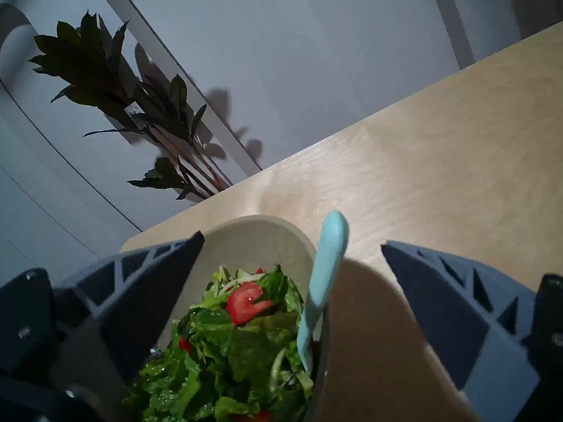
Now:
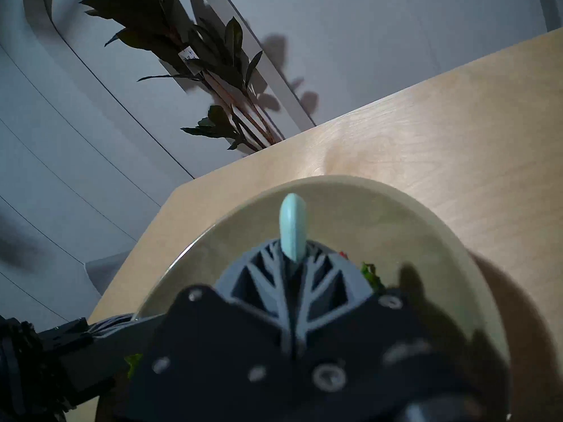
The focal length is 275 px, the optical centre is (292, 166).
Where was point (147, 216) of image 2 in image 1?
hidden
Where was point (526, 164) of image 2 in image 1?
[400, 193]
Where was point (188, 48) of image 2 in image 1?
[134, 104]
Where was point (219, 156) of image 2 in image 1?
[167, 206]
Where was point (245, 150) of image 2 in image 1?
[194, 199]
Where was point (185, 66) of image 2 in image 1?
[131, 120]
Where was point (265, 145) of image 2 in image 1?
[214, 193]
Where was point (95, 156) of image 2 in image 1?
[39, 214]
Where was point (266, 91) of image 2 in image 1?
[212, 141]
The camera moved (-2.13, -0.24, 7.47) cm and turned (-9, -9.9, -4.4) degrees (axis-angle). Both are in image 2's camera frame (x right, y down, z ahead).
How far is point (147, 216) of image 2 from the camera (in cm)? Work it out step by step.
Match in image 1: hidden, so can't triangulate
Depth ≈ 232.8 cm
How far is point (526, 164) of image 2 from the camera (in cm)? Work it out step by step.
Match in image 1: (400, 193)
Lens distortion: too large to triangulate
Depth ≈ 19.2 cm
